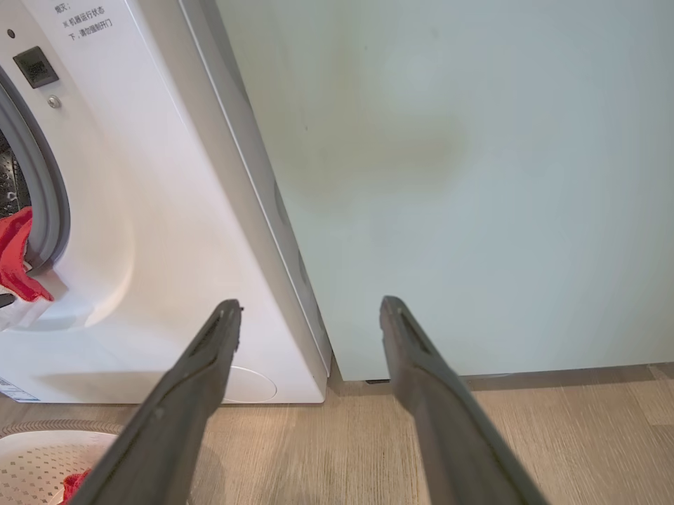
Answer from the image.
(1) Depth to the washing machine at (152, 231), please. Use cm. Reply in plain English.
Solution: Maybe 27.1 cm.
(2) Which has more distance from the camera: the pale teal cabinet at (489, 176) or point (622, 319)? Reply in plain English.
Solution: I think point (622, 319).
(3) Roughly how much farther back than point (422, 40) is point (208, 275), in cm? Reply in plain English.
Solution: It's 12.0 cm deeper.
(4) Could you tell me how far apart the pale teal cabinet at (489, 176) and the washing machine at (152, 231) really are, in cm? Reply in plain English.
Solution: Estimated: 26.2 cm.
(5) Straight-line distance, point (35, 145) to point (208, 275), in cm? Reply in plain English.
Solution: About 17.1 cm, straight-line.
